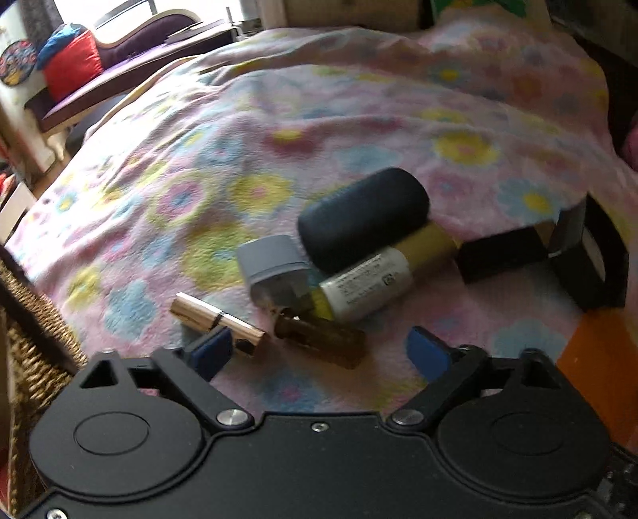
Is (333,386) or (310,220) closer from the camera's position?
(333,386)

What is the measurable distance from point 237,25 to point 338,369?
1.226 metres

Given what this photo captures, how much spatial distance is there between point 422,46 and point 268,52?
11.18 inches

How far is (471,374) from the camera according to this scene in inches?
3.00

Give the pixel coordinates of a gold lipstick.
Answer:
[217,321]

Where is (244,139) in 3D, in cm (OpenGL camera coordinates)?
(-7.9, 12.3, -27.7)

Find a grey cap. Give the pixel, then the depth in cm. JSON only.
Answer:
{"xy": [271, 266], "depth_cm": 16.4}

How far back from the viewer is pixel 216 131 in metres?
0.292

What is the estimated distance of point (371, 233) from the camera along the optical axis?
0.175 m

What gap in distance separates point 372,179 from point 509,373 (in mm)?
147

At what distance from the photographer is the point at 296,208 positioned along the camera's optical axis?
22.6cm

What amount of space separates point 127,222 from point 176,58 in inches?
44.41

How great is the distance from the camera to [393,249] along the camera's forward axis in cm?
17.2

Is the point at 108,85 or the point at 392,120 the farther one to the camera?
the point at 108,85

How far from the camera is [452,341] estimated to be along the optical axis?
153 mm

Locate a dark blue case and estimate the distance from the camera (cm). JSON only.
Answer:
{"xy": [363, 218], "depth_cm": 17.7}

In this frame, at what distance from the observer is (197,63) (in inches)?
21.77

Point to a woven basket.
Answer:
(36, 319)

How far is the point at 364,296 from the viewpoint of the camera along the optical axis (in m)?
0.162

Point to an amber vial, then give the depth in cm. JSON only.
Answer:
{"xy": [323, 339], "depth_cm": 15.8}

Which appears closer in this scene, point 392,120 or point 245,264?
point 245,264

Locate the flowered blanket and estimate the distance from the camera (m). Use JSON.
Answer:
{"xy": [199, 192], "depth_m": 0.250}

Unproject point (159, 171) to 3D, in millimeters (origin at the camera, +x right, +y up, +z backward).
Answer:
(-188, 103, -296)
